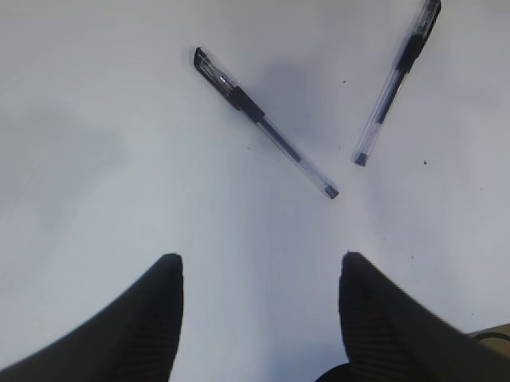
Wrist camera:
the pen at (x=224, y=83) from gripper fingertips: 200 mm
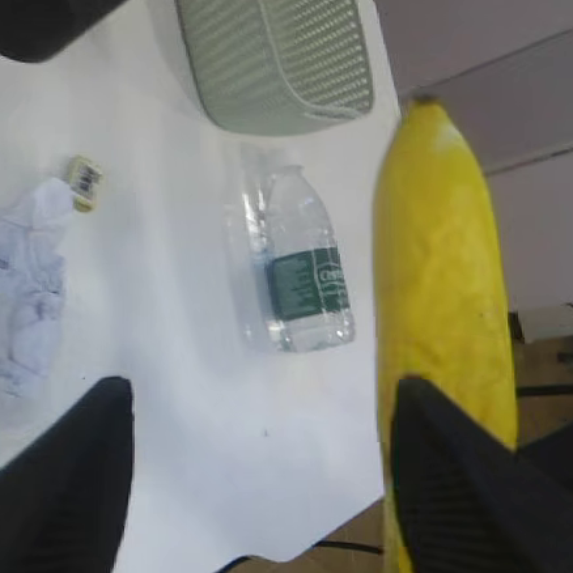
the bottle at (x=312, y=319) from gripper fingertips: 393 mm
